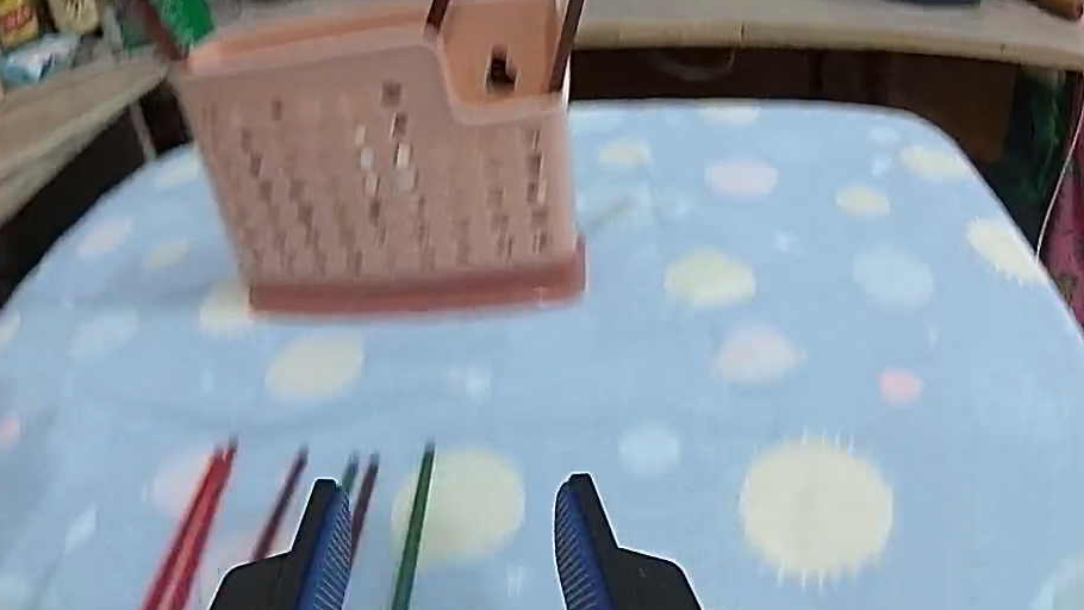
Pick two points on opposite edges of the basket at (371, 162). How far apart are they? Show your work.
Physical size: about 15.9 cm
Edge pixels: (364, 4), (391, 311)
Size in pixels = sqrt((391 - 364)^2 + (311 - 4)^2) = 308 px
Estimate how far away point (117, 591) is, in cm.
26.9
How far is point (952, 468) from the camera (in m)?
0.242
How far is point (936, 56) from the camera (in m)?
0.649
